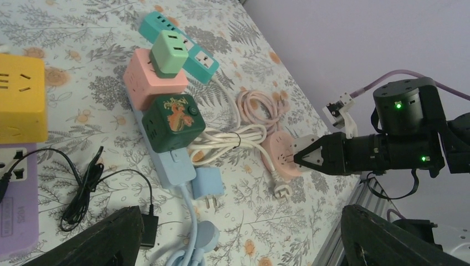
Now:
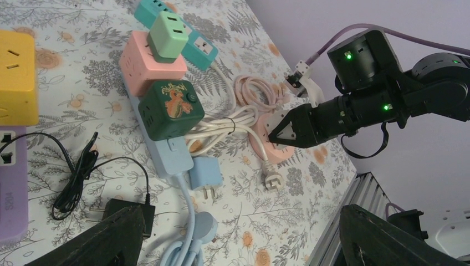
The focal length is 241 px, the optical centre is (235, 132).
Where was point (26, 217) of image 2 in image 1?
[36, 229]
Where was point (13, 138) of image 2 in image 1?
[24, 154]
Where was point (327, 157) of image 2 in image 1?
hidden
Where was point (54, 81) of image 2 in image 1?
[62, 97]
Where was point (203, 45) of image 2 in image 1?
[204, 58]
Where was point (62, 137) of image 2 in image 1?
[69, 151]
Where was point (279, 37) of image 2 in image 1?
[279, 45]
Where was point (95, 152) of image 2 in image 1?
[101, 165]
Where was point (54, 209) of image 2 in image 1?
[62, 221]
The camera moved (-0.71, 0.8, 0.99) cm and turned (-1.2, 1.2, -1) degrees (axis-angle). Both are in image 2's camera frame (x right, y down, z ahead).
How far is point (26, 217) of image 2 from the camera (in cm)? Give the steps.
Same point in image 1: (36, 229)
Lens distortion: small
Corrected for the turn = (36, 229) rotated by (1.2, -1.2, 1) degrees = (27, 221)
Disparity in y = 221 - 217 = 4 px, too small to triangulate
Depth ≈ 19.8 cm
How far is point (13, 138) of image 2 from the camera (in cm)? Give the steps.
Same point in image 1: (24, 154)
Lens distortion: small
Corrected for the turn = (24, 154) rotated by (1.2, -1.2, 1) degrees = (15, 145)
Disparity in y = 145 - 138 = 7 px, too small to triangulate
Depth ≈ 21.6 cm
